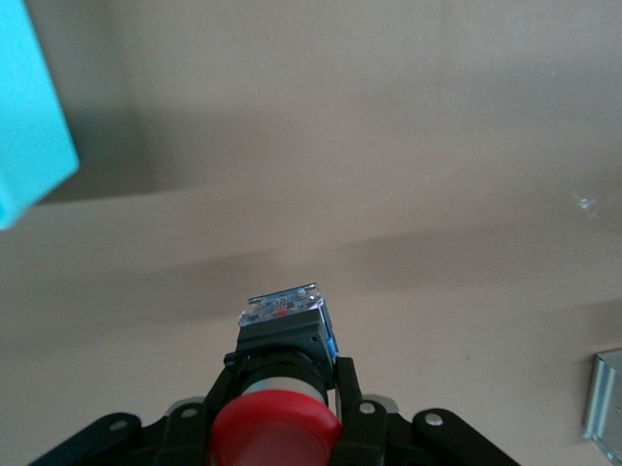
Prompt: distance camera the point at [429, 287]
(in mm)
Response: around 262 millimeters

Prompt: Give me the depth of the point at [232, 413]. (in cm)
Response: around 10.7 centimeters

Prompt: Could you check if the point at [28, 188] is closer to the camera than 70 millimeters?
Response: no

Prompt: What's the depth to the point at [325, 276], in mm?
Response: around 251 millimeters

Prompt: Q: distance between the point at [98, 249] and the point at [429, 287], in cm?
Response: around 21.7 centimeters

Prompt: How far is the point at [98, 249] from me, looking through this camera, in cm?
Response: around 23.1 centimeters

